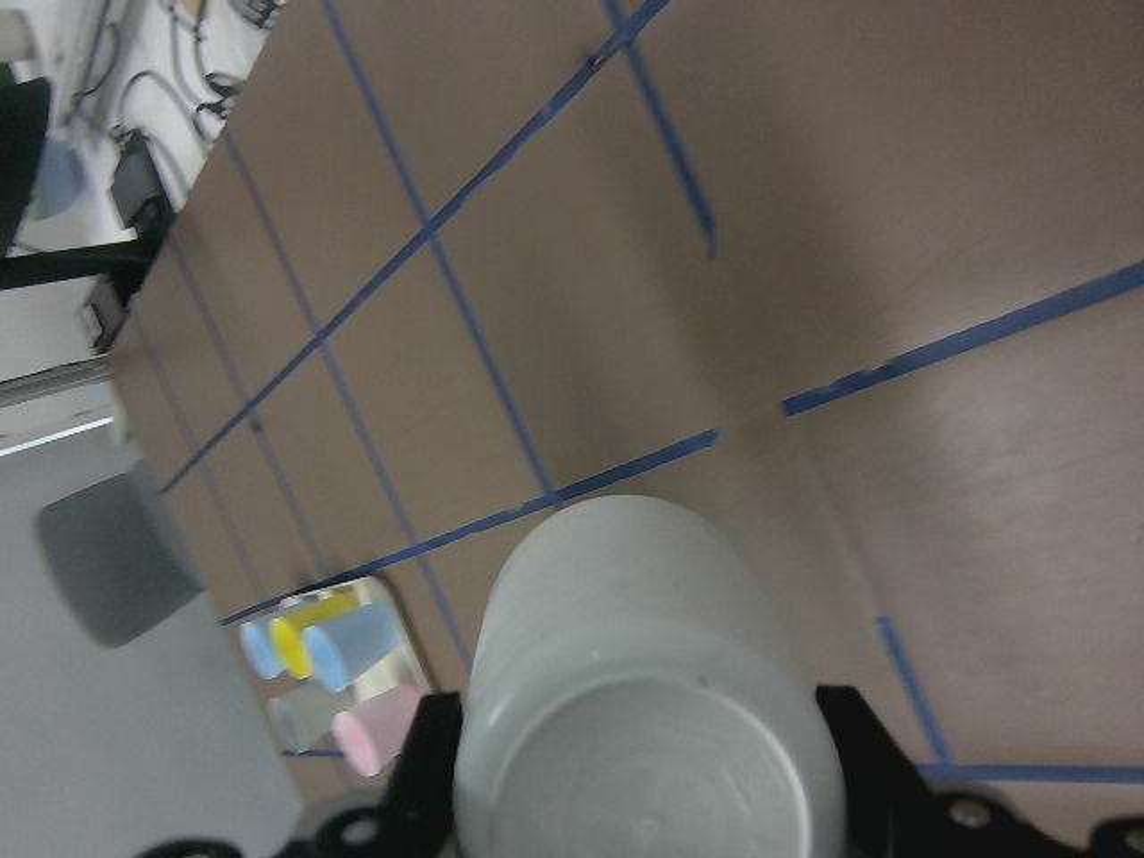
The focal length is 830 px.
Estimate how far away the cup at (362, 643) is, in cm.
85.6
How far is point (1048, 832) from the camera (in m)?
0.461
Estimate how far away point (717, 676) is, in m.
0.124
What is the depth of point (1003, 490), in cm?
41.7
